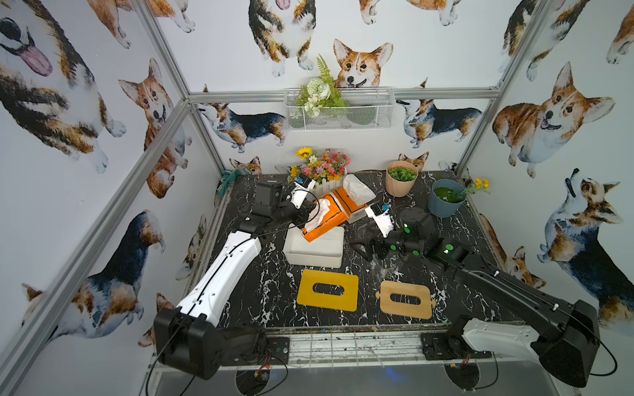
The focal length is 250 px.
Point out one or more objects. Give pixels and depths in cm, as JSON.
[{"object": "peach pot with succulent", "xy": [400, 176], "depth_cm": 103.9}, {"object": "teal cloth in corner", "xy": [227, 176], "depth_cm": 120.8}, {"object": "blue pot with yellow flowers", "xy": [445, 197], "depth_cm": 104.9}]
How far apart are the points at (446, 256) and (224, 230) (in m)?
0.86
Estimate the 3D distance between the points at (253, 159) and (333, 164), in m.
0.42
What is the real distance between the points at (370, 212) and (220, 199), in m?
0.86
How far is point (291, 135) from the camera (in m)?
1.12
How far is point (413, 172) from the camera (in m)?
1.07
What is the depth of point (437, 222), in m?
1.06
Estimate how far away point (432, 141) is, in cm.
114.5
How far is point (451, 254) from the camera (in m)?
0.54
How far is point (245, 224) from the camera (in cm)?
54.8
